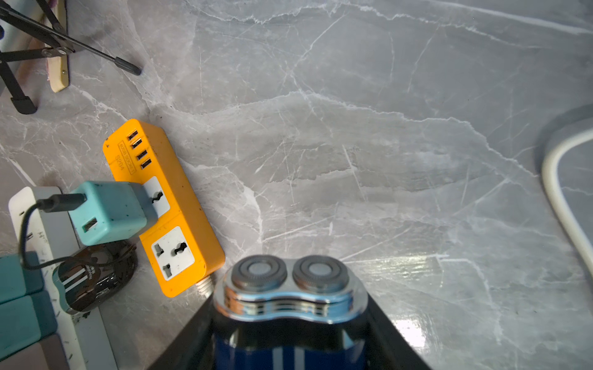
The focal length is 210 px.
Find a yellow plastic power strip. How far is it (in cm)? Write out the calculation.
Location: (182, 245)
Endpoints: (122, 125), (197, 281)
Apparent size = √((197 - 122)² + (281 - 125)²) = 173 px
True size ≈ 15.8 cm
Depth = focal length × true size / apparent size = 210 × 15.8 / 173 = 19.2 cm
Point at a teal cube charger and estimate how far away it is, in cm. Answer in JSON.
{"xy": [116, 213], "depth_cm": 15.4}
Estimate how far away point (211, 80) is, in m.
0.22
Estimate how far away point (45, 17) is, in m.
0.23
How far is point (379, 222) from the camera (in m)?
0.18
